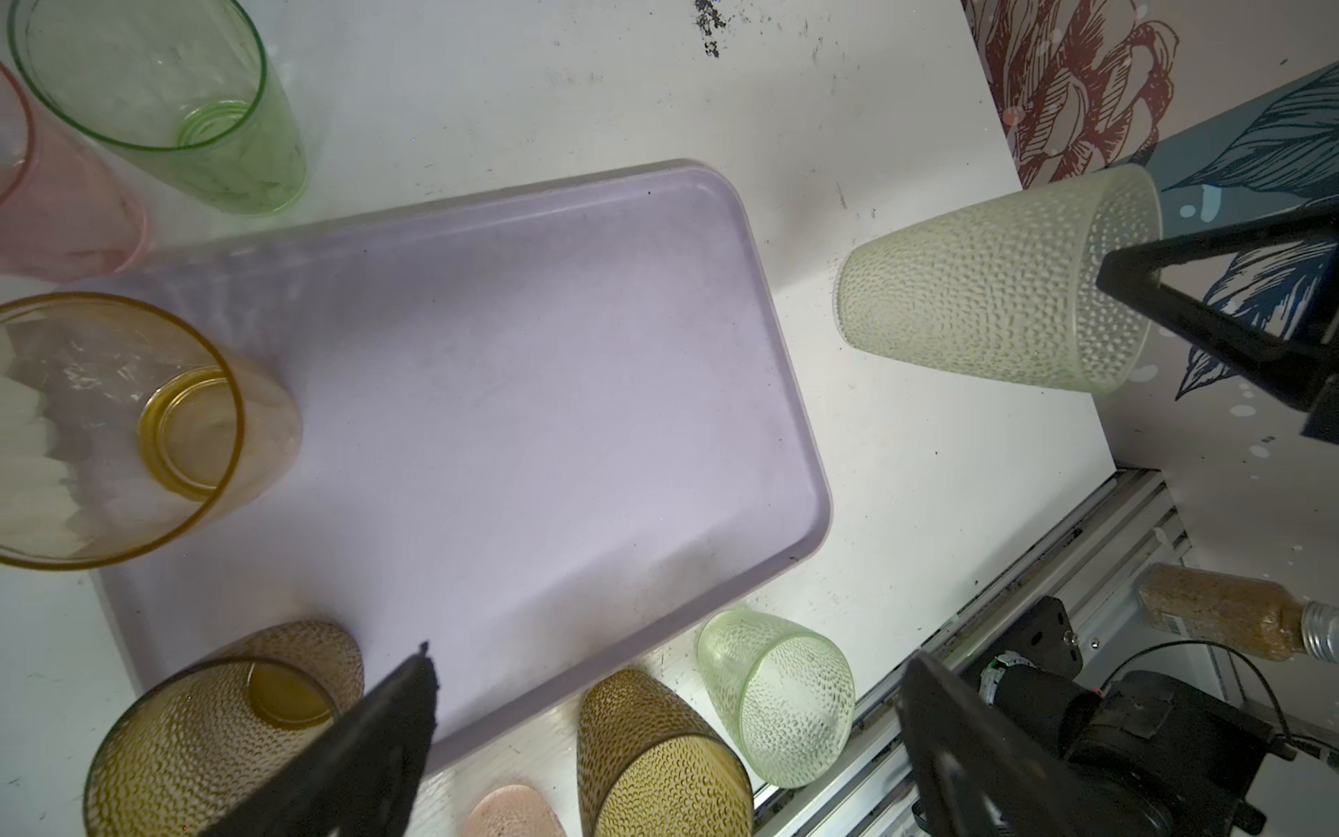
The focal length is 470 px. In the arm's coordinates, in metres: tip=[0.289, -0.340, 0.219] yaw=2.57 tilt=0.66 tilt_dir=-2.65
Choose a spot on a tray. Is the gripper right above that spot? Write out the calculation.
Tray: at (555, 478)
Where the gripper would land: (541, 533)
Offset right in the picture ≈ 0.007 m
Offset up in the picture ≈ 0.031 m
Picture right, in the arm's axes = (cos(yaw), sin(yaw)) = (cos(2.57), sin(2.57)) = (-0.841, 0.541)
Picture up, in the arm's axes = (-sin(yaw), cos(yaw)) = (-0.541, -0.841)
Move = offset right · picture right + offset up · picture up = 0.007 · (-0.841, 0.541) + 0.031 · (-0.541, -0.841) = (-0.023, -0.022) m
Goal = tip + move = (0.289, -0.340) + (-0.023, -0.022) = (0.266, -0.362) m
Length of the move = √((-0.023)² + (-0.022)²) = 0.032 m
Lined up (within 0.02 m)? 0.032 ≥ 0.02, so no
